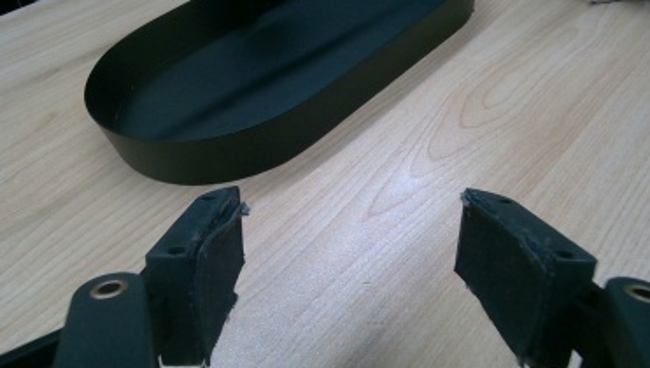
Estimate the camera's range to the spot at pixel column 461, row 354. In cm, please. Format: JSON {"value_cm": 13.1}
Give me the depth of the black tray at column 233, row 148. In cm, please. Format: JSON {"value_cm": 18.3}
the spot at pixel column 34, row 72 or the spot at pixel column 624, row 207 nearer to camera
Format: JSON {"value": "spot at pixel column 624, row 207"}
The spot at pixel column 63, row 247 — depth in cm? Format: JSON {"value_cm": 18.0}
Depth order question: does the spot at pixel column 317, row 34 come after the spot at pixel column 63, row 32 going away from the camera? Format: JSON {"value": false}
